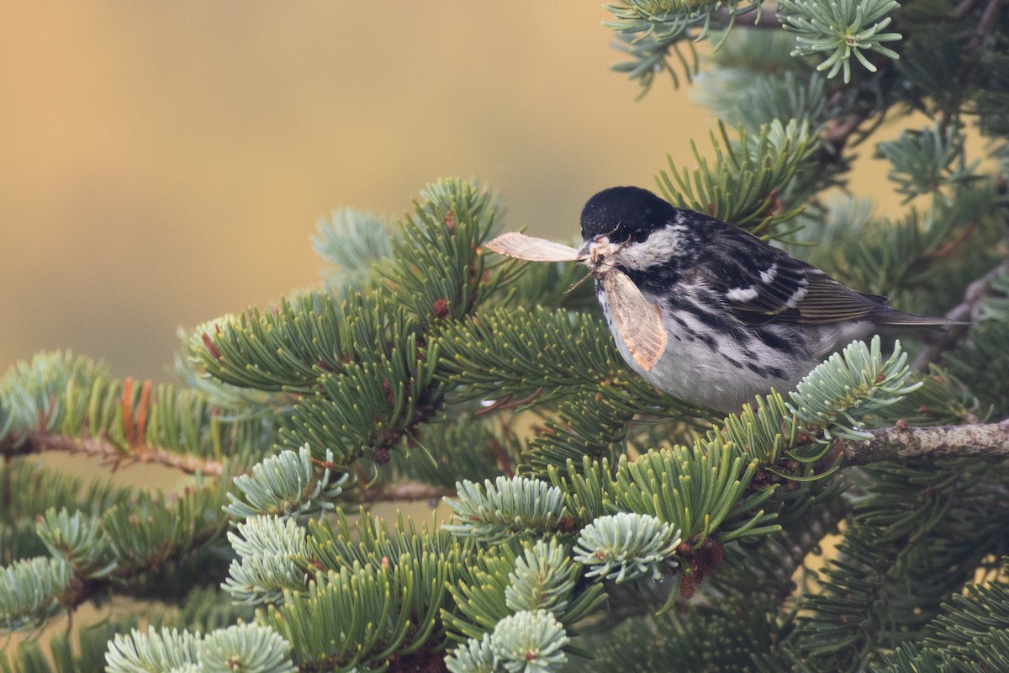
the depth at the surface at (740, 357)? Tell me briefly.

Relative to the camera, the surface at (740, 357) sits at a depth of 57.3 centimeters.

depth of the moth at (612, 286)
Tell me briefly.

Along the camera's viewing axis, the moth at (612, 286) is 49.4 centimeters out.

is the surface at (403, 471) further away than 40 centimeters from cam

yep

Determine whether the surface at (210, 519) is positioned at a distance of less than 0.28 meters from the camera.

nope

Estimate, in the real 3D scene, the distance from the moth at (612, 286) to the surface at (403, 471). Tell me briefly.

The estimated distance from the surface at (403, 471) to the moth at (612, 286) is 10.6 centimeters.

